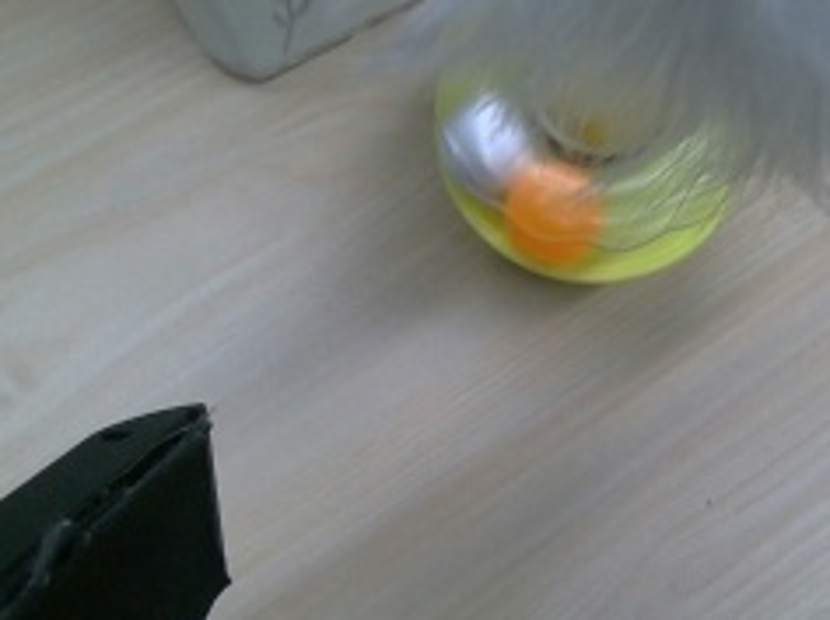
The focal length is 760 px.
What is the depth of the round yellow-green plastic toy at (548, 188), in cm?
20.8
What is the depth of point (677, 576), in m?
0.227
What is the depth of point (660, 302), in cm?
24.3
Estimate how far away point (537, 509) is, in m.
0.228
